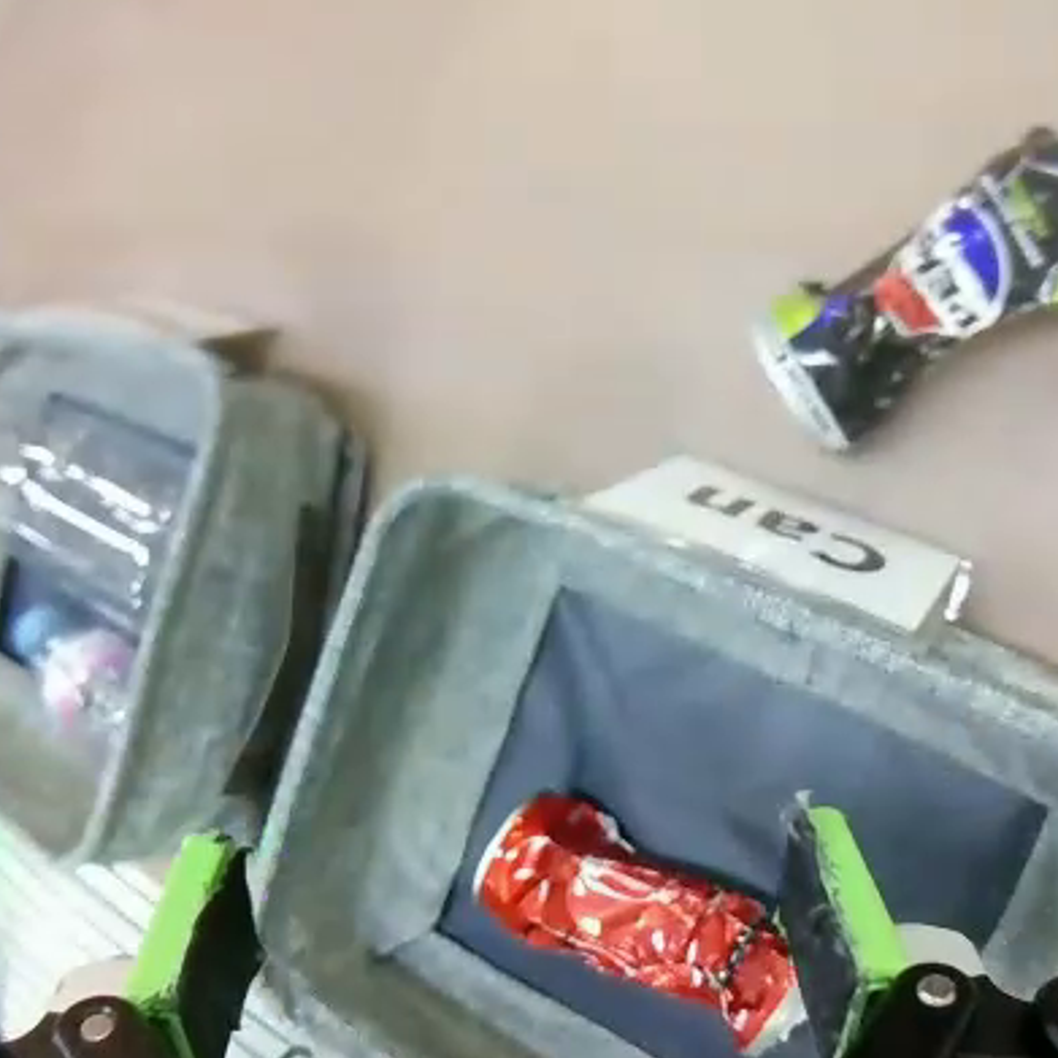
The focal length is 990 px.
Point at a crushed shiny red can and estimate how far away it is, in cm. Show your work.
Location: (642, 921)
Edges: (607, 974), (671, 864)
Span in pixels = sqrt((671 - 607)^2 + (974 - 864)^2) = 127 px
True span ≈ 4.6 cm
Depth = focal length * true span / span in pixels = 990 * 4.6 / 127 = 35.9 cm
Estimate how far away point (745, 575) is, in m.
0.28
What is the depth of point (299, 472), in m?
0.40
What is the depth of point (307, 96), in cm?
45.7
